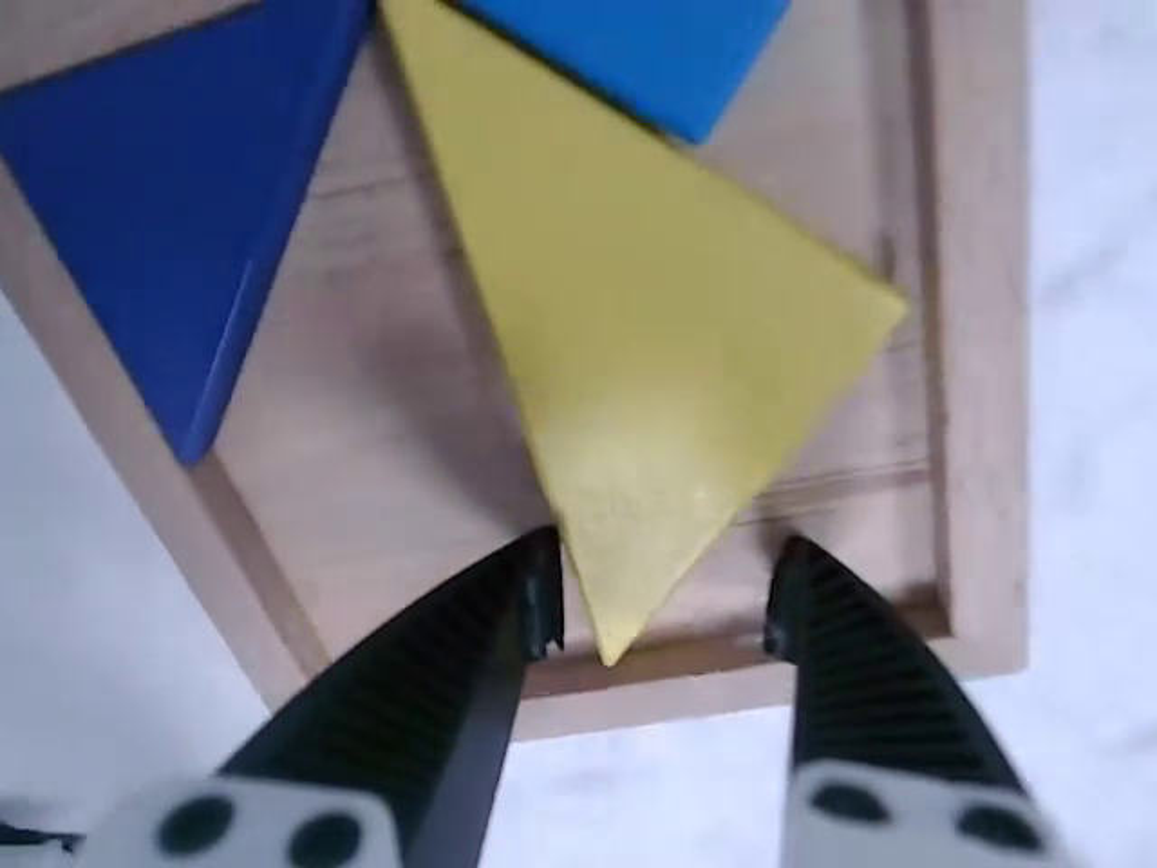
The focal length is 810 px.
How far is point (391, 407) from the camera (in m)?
0.12
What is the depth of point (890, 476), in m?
0.12
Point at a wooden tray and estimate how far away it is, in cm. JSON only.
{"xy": [986, 272], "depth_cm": 10.0}
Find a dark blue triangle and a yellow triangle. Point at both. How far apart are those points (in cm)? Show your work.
Dark blue triangle: pixel (163, 198), depth ≈ 10.2 cm
Yellow triangle: pixel (651, 344), depth ≈ 10.6 cm
Difference in the image plane ≈ 6.4 cm
Depth difference = 10.6 - 10.2 = 0.4 cm
Total distance = √(difference in the image plane² + depth difference²) = √(6.4² + 0.4²) = 6.4 cm
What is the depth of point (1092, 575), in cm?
12.4
